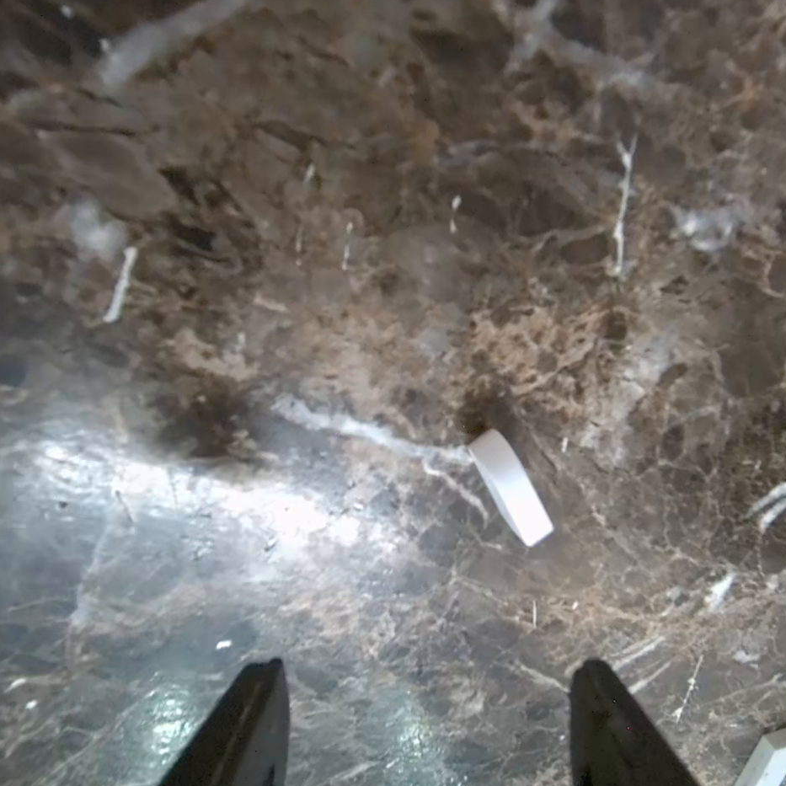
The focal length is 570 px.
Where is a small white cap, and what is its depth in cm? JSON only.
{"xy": [500, 468], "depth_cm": 11.4}
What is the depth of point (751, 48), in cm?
10.8
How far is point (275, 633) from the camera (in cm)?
13.2
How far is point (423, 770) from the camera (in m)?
0.175
